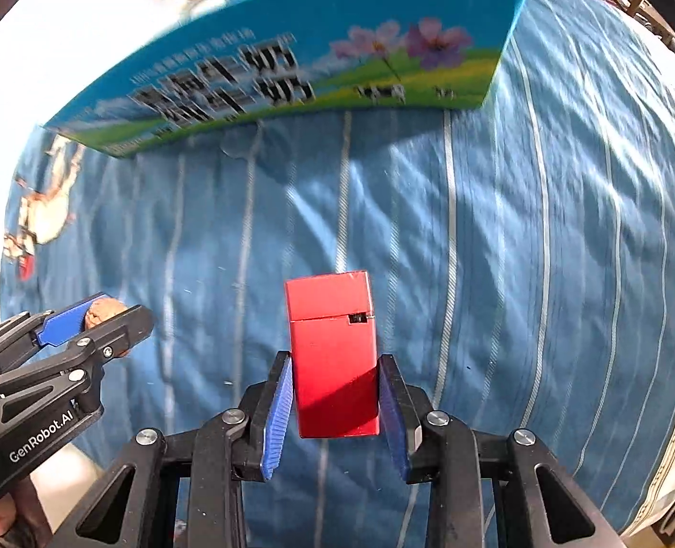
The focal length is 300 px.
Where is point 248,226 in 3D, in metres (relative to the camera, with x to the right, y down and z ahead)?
(-0.057, -0.031, 0.183)

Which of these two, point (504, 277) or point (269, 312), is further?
point (269, 312)

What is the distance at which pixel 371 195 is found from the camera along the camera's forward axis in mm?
167

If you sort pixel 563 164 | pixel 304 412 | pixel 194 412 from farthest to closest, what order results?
pixel 194 412
pixel 563 164
pixel 304 412

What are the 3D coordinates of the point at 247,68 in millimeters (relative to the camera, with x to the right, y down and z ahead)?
(-50, -115, 130)

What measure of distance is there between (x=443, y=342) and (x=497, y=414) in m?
0.060

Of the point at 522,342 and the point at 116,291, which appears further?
the point at 116,291

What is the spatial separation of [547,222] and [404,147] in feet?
0.327

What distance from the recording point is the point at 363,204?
0.168 meters

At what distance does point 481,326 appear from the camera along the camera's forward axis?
0.151 metres

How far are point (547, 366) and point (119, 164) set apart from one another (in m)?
0.389

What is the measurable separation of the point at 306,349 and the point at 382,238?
88 millimetres

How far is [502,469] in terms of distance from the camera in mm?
52

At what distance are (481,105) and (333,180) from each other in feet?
0.362

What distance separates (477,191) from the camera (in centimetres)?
15.5

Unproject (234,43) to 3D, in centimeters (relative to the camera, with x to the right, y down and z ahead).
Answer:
(-5.1, -11.6, 10.7)

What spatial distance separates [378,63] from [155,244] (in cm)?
20.1

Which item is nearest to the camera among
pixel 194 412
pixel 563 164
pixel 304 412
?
pixel 304 412

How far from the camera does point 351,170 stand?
0.559ft

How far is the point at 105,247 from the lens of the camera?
0.215 metres

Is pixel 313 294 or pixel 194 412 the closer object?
pixel 313 294

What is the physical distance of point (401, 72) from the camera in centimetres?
13.3

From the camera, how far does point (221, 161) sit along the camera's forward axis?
19.0 centimetres
